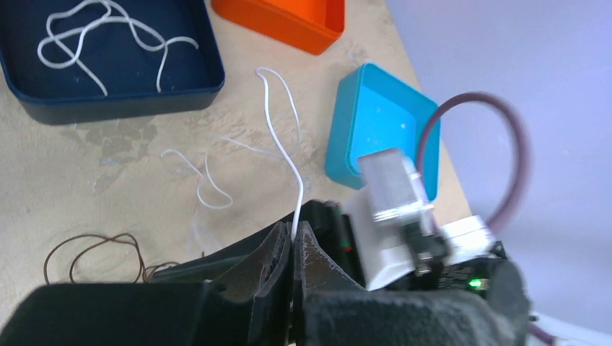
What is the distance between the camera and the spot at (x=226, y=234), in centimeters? 37.3 centimetres
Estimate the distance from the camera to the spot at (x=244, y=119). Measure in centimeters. 41.0 centimetres
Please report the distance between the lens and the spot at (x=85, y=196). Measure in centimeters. 30.6 centimetres
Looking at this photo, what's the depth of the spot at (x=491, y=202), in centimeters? 62.4 centimetres
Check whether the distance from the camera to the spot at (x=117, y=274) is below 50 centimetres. Yes
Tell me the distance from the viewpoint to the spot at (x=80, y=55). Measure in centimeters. 32.2 centimetres
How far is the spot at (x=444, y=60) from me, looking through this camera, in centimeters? 59.5 centimetres
